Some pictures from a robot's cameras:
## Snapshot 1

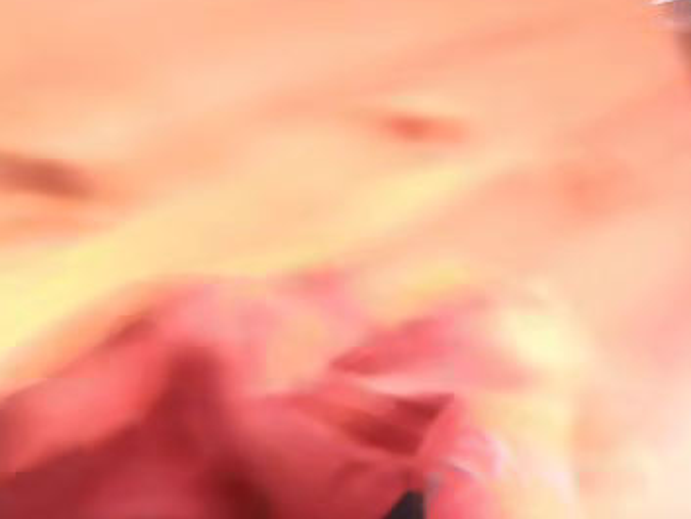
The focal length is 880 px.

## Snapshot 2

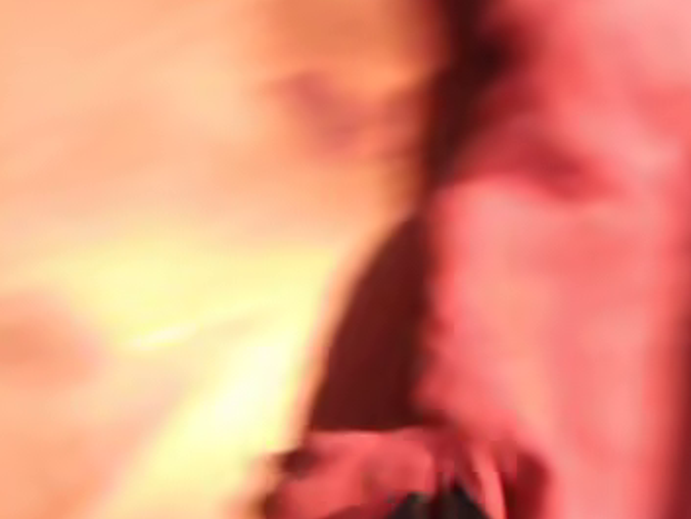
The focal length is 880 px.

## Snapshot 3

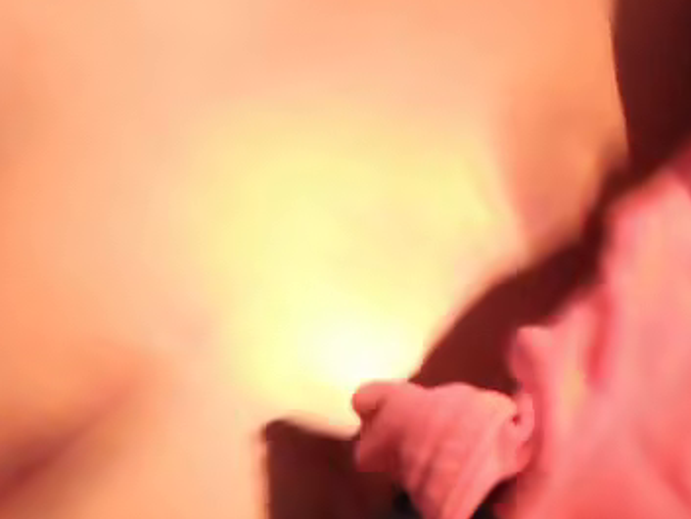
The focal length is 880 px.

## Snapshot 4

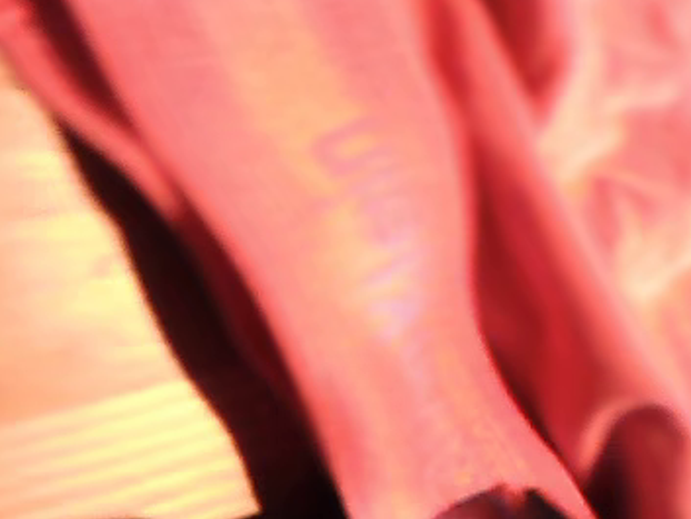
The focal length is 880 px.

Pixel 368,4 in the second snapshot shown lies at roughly 17.8 cm from the camera.
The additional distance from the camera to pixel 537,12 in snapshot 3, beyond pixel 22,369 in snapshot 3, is 3.8 cm.
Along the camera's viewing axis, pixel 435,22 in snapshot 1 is 39.3 cm out.
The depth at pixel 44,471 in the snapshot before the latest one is 14.3 cm.
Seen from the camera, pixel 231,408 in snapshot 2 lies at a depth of 14.9 cm.
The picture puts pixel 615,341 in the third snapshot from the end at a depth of 17.8 cm.
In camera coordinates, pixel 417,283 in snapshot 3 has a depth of 16.5 cm.
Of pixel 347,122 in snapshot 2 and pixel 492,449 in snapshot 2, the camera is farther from pixel 347,122 in snapshot 2.
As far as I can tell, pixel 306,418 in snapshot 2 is 15.4 cm from the camera.
